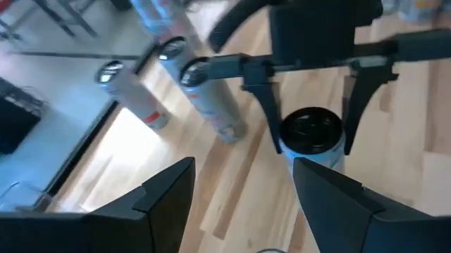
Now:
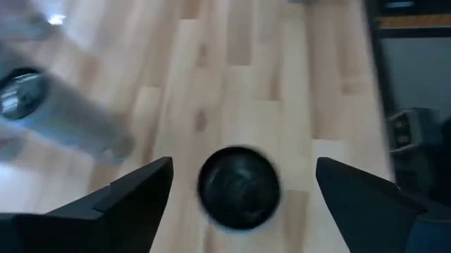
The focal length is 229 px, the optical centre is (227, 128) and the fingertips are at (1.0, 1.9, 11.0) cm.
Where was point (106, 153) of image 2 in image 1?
[228, 131]
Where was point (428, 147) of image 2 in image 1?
out of view
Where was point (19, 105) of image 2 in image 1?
[193, 79]
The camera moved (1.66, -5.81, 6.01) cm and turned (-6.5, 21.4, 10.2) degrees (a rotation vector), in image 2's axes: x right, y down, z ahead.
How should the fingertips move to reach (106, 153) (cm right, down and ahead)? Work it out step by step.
In image 1: (228, 131)
Lens distortion: small
Corrected for the turn = (228, 131) rotated by (6.5, -21.4, -10.2) degrees = (137, 112)
Shift in y = 112 - 153 = -41 px
Pixels from centre = 112 - 128 = -16 px
Depth = (focal length × move down - pixels from centre × move ahead) / shift = (229 × (-5.81) - (-16) × 6.01) / (-41) = (-1330.49 - (-96.16)) / (-41) = -1234.33 / (-41) = 30.1 cm
Right of the camera = (x - centre x) × depth / focal length = (106 - 227) × 30.1 / 229 = -15.9 cm
Down from the camera = (y - centre y) × depth / focal length = (153 - 128) × 30.1 / 229 = 3.3 cm
Offset = (right, down, depth) - fingertips = (-15.9, 3.3, 30.1) - (1.0, 1.9, 11.0) = (-16.9, 1.4, 19.1) cm
Between the fingers? no
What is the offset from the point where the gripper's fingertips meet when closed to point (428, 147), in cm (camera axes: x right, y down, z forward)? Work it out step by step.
In image 1: out of view, so can't triangulate
Depth ≈ 24.1 cm
Right of the camera ≈ 21.5 cm
Down from the camera ≈ 2.1 cm
Offset = (right, down, depth) - fingertips = (21.5, 2.1, 24.1) - (1.0, 1.9, 11.0) = (20.5, 0.2, 13.1) cm
Between the fingers? no
